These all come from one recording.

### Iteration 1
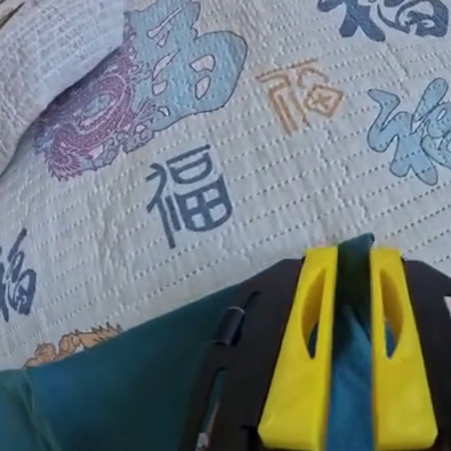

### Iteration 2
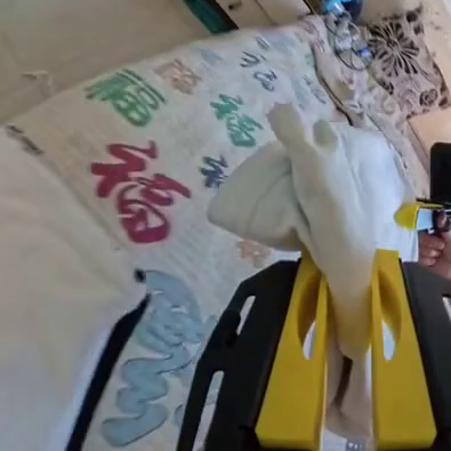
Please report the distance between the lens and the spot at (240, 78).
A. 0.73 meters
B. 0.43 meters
A.
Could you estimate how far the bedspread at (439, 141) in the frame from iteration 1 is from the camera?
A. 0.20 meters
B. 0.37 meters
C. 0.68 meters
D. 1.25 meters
A.
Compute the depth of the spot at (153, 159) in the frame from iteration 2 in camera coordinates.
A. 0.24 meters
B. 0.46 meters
B.
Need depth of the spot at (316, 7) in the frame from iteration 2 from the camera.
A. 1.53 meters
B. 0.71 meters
A.
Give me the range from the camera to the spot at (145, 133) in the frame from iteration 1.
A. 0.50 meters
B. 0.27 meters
B.
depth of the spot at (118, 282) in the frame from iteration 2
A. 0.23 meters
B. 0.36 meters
B.
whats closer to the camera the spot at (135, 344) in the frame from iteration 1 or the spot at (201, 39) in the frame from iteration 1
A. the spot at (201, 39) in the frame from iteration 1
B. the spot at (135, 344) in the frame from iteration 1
B.
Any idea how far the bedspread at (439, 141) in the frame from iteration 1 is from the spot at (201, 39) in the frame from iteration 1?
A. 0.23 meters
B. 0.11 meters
A.
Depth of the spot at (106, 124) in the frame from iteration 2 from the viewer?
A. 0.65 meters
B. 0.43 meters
B.
